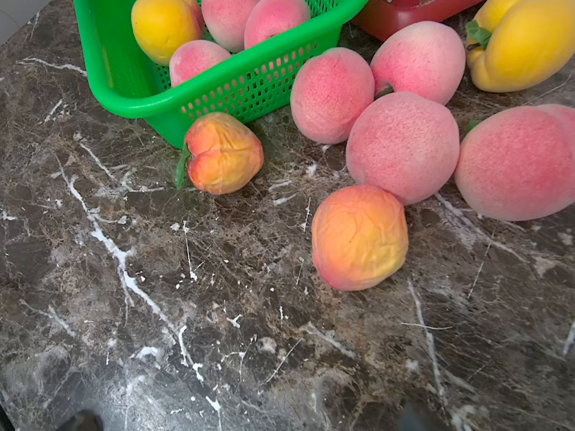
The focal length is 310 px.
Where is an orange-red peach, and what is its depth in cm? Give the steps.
Position in the image: (533, 155)
Endpoints: (523, 106), (538, 217)
Apparent size = √((538 - 523)² + (217 - 106)²) = 112 px
Physical size ≈ 7.3 cm
Depth = focal length · physical size / apparent size = 310 · 7.3 / 112 = 20.2 cm
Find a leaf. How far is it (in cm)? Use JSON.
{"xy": [477, 33], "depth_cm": 27.1}
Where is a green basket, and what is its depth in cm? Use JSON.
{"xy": [245, 88], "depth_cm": 29.1}
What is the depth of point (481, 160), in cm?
22.2
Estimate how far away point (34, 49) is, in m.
0.50
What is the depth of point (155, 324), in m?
0.29
